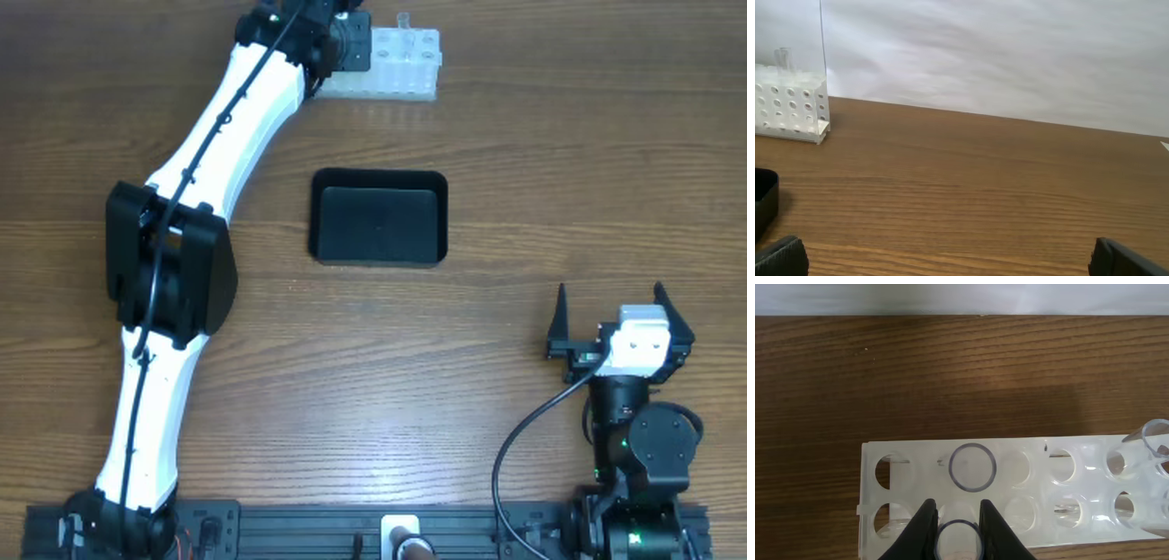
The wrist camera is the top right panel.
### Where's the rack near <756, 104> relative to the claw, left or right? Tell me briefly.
Left for the rack near <756, 104>.

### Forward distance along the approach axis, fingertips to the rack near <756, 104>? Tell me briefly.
Looks like 332 mm.

